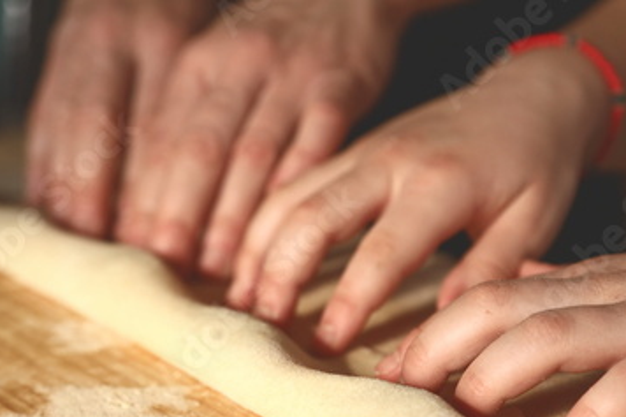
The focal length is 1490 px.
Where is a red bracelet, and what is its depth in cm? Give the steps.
Location: (598, 64)
Edge pixels: (547, 34), (623, 117)
Apparent size = √((623 − 547)² + (117 − 34)²) = 113 px
Actual size ≈ 4.9 cm
Distance from the camera = focal length × actual size / apparent size = 1490 × 4.9 / 113 = 64.6 cm
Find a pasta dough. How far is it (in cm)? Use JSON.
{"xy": [257, 356], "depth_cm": 54.7}
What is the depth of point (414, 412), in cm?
49.2
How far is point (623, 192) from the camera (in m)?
0.902
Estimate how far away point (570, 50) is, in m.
0.661
